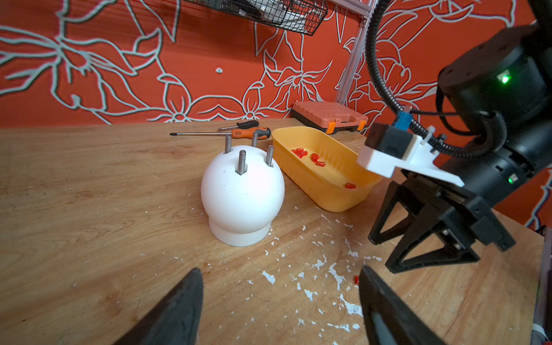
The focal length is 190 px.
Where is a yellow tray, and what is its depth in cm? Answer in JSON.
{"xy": [320, 181], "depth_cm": 34.7}
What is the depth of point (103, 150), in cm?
38.1
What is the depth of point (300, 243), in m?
0.300
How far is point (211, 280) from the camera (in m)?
0.232
